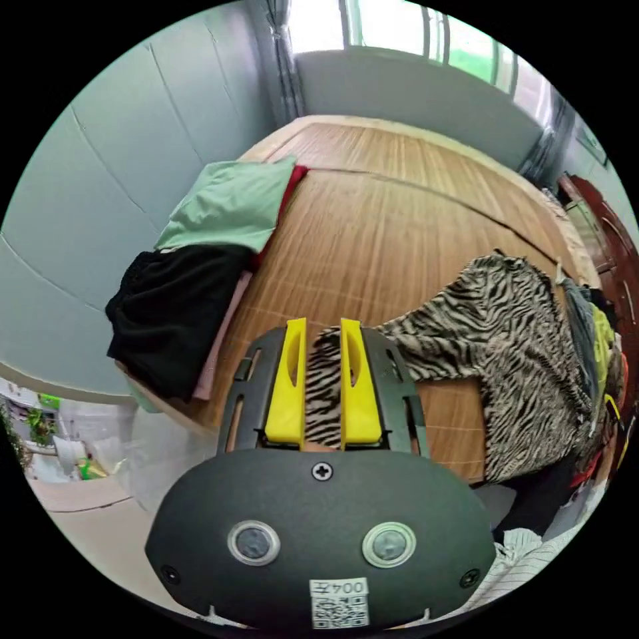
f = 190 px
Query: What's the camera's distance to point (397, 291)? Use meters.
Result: Estimated at 0.271m.
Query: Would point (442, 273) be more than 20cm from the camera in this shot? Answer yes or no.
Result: yes
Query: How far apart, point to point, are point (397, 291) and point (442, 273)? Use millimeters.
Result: Looks like 106mm.
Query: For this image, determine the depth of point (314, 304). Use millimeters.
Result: Depth: 263mm.
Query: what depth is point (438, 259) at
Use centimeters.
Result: Point (438, 259) sits about 29.4cm away.
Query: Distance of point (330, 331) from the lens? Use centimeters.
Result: That's 24.8cm.
